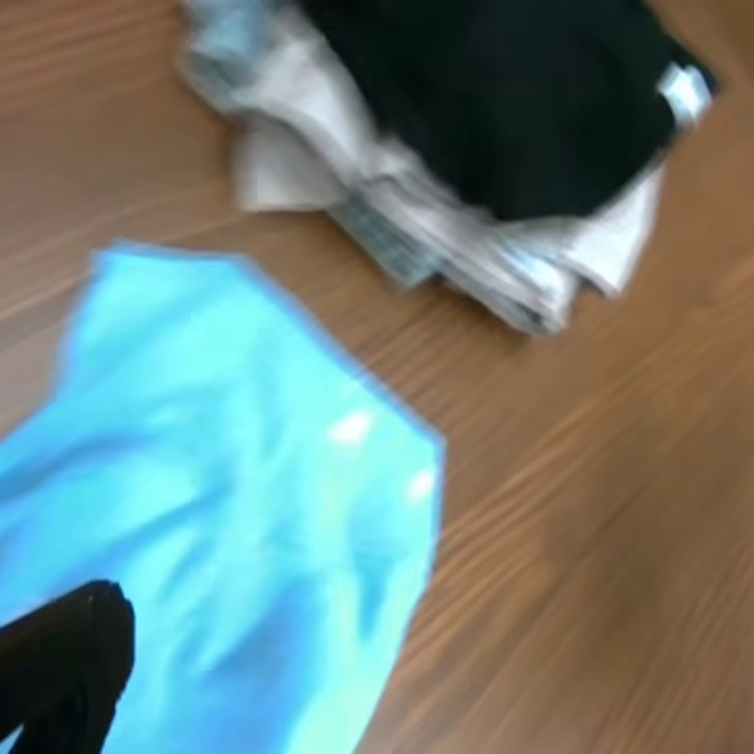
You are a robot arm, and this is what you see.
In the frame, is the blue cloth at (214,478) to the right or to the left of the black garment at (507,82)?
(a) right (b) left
b
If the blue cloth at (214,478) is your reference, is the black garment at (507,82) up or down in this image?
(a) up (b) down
a
